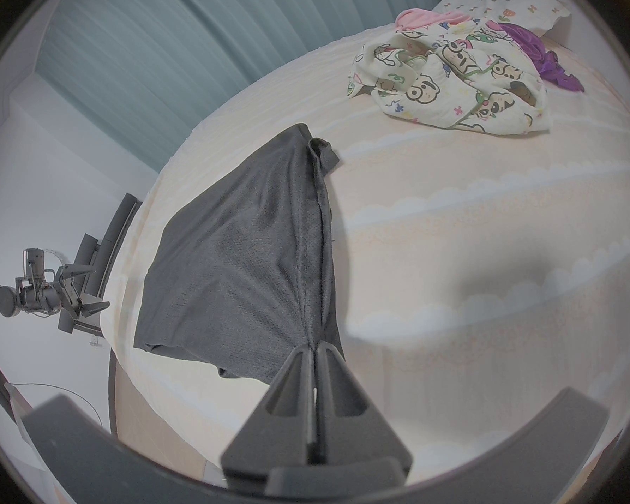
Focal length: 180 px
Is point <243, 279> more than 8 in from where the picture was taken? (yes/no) No
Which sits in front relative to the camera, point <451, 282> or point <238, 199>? Point <451, 282>
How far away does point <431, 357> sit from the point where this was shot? About 3.1 in
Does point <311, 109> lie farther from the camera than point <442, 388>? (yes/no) Yes
